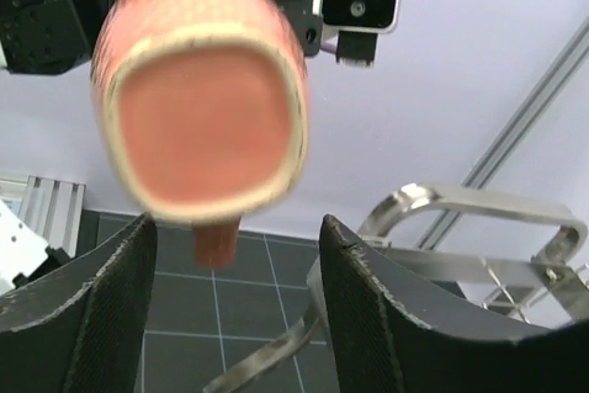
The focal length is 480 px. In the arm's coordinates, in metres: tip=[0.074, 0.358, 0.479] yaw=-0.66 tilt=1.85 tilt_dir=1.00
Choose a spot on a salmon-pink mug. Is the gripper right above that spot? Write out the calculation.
Salmon-pink mug: pixel (199, 69)
Spot straight below the gripper: below the picture
Offset right in the picture ≈ -0.027 m
Offset up in the picture ≈ -0.022 m (as if seen from straight overhead; perspective puts the point's pixel above the landing spot)
Picture right, in the arm's axes = (cos(yaw), sin(yaw)) = (cos(-0.66), sin(-0.66)) = (0.790, -0.613)
Picture up, in the arm's axes = (-sin(yaw), cos(yaw)) = (0.613, 0.790)
Move = offset right × picture right + offset up × picture up = -0.027 × (0.790, -0.613) + (-0.022) × (0.613, 0.790) = (-0.035, -0.001) m
New position = tip + move = (0.074, 0.358) + (-0.035, -0.001) = (0.039, 0.357) m
Length of the move = √((-0.035)² + (-0.001)²) = 0.035 m
Lined up (within 0.02 m)? 0.035 ≥ 0.02, so no
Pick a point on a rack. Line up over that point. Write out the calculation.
Rack: pixel (521, 285)
Spot straight below the gripper: below the picture
Offset right in the picture ≈ 0.287 m
Offset up in the picture ≈ 0.168 m
Picture right, in the arm's axes = (cos(yaw), sin(yaw)) = (cos(-0.66), sin(-0.66)) = (0.790, -0.613)
Picture up, in the arm's axes = (-sin(yaw), cos(yaw)) = (0.613, 0.790)
Move = offset right × picture right + offset up × picture up = 0.287 × (0.790, -0.613) + 0.168 × (0.613, 0.790) = (0.330, -0.043) m
New position = tip + move = (0.074, 0.358) + (0.330, -0.043) = (0.404, 0.315) m
Length of the move = √(0.330² + (-0.043)²) = 0.333 m
Lined up already (within 0.02 m)? 0.333 ≥ 0.02, so no
